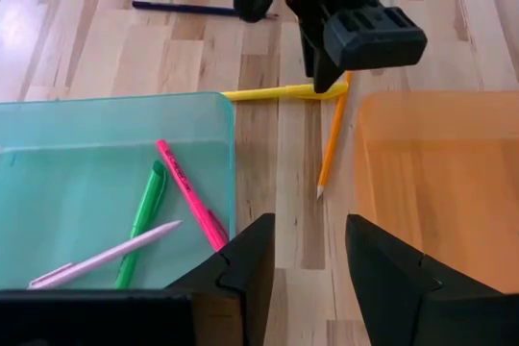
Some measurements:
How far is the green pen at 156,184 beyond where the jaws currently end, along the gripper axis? 16.7 centimetres
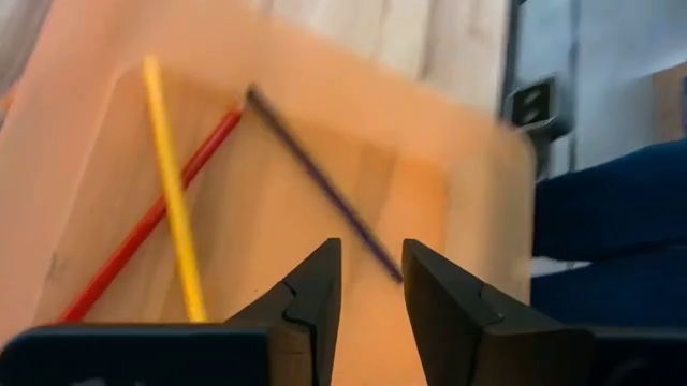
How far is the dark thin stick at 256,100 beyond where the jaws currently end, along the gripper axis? 12.2 centimetres
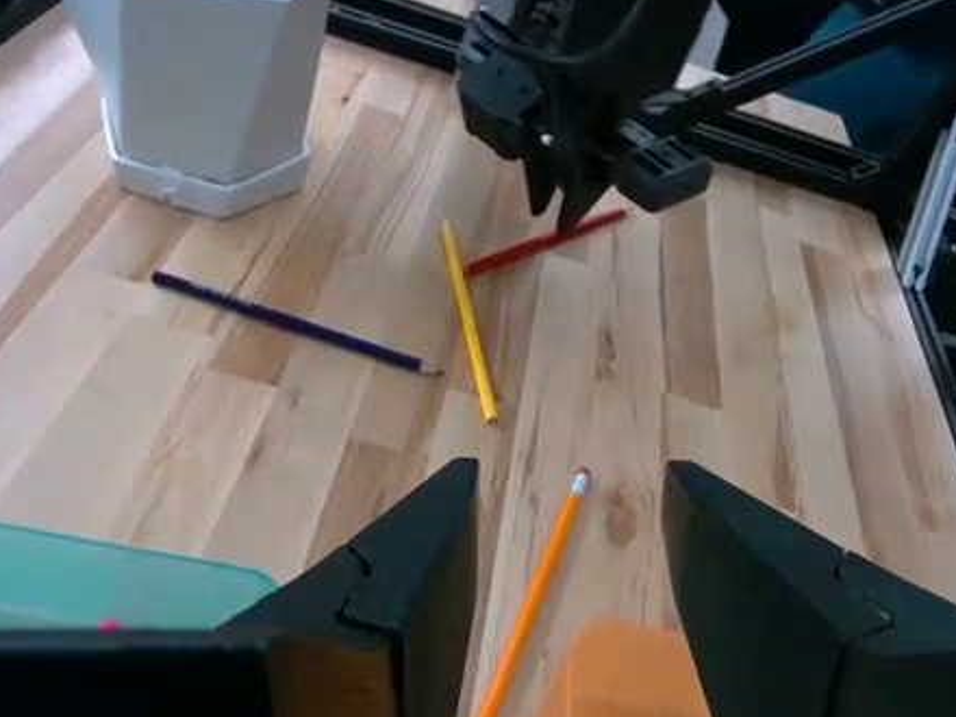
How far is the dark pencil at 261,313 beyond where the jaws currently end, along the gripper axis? 29.5 centimetres
